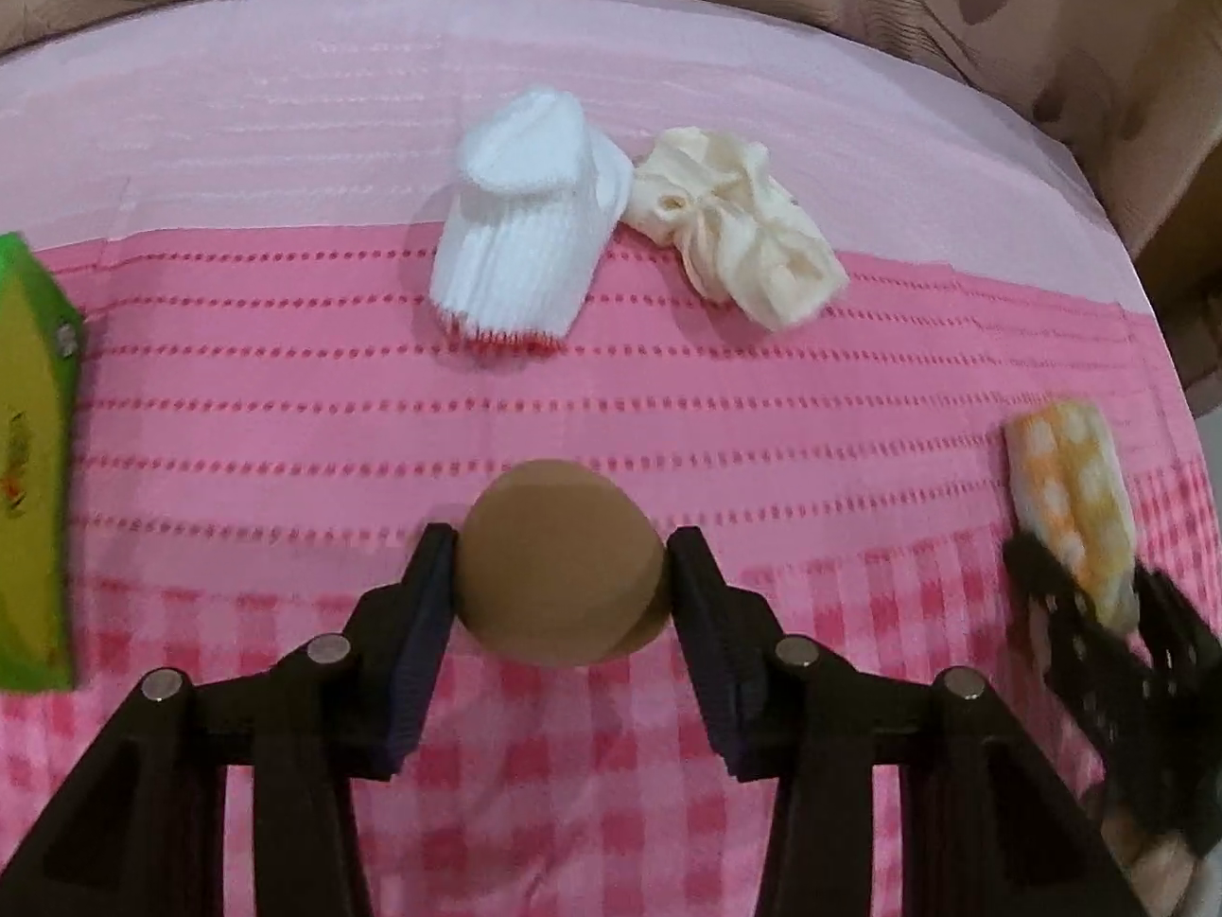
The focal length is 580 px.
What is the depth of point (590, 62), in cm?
26.5
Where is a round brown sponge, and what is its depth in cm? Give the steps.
Pixel: (558, 563)
Edges: (455, 571), (666, 555)
Size in the image = sqrt((666 - 455)^2 + (571 - 555)^2) = 212 px
Actual size ≈ 4.0 cm
Distance = focal length * actual size / size in the image = 580 * 4.0 / 212 = 10.9 cm
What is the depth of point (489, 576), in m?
0.10
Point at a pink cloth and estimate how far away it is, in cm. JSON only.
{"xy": [240, 412], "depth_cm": 16.8}
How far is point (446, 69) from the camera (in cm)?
24.9
